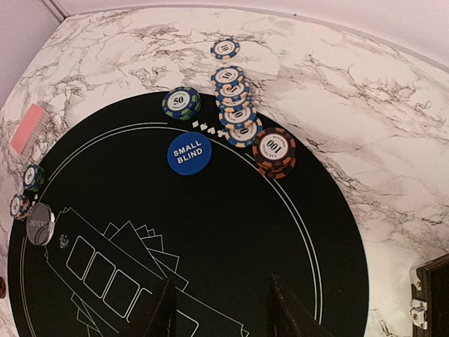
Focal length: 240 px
<question>To bring the marble into line with the stationary gripper, toward which side of the picture should it be moved?</question>
<answer>left</answer>
<question>Straight-line distance from the fingertips of the gripper to the blue disc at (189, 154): greater than 7.1 cm? Return a boolean.</question>
<answer>true</answer>
